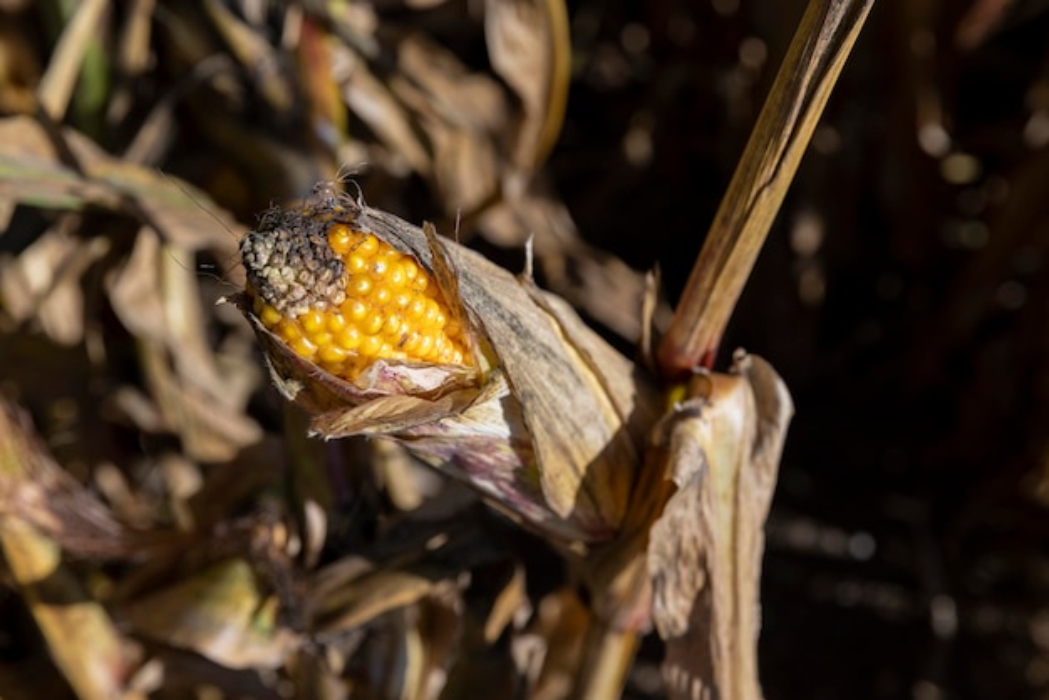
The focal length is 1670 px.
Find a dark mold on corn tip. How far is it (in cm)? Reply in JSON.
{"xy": [292, 263], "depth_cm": 49.4}
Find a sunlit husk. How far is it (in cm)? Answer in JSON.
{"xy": [496, 407], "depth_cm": 58.3}
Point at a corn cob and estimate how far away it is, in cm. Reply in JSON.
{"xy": [347, 297], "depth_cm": 50.4}
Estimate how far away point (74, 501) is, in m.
0.736
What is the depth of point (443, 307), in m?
0.551
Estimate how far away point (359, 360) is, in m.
0.524
